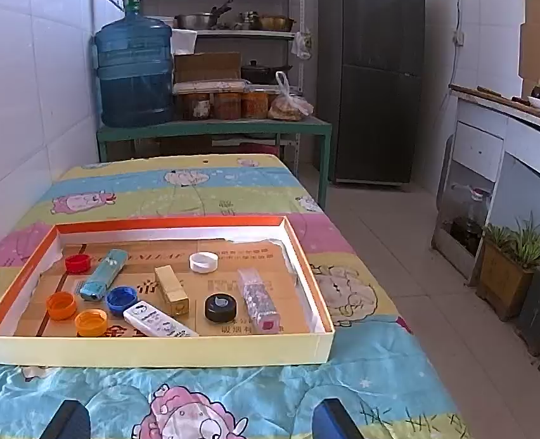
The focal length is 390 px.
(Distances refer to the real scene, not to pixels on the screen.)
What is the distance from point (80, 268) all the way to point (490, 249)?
4.590 feet

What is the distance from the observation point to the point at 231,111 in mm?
1355

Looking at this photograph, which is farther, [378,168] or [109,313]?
[378,168]

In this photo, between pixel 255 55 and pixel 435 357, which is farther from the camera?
pixel 255 55

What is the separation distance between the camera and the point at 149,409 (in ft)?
0.80

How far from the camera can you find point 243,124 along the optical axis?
1.31m

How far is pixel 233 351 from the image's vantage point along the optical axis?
28.4cm

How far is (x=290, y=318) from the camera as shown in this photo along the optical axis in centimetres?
35.4

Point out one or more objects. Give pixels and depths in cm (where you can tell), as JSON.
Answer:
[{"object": "shallow cardboard tray", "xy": [157, 351], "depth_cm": 27.4}, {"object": "dark fridge", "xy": [372, 69], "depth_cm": 217.4}, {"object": "tan box", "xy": [171, 291], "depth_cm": 34.9}, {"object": "blue cap", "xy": [122, 299], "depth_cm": 34.4}, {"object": "teal tube", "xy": [101, 275], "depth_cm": 36.9}, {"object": "clear box", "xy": [258, 298]}]

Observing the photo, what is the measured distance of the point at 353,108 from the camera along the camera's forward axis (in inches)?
88.52

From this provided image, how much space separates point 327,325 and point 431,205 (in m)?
2.22

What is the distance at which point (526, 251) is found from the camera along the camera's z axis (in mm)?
1199

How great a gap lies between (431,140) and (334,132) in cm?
68.2

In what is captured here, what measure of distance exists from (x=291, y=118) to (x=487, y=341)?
1021mm

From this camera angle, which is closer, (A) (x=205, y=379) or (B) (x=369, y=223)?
(A) (x=205, y=379)

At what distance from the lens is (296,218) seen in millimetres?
578

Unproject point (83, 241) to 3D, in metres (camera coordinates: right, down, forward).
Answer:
(-0.237, 0.022, 0.461)

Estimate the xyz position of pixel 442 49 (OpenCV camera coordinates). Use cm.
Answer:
(112.9, -113.9, 218.0)
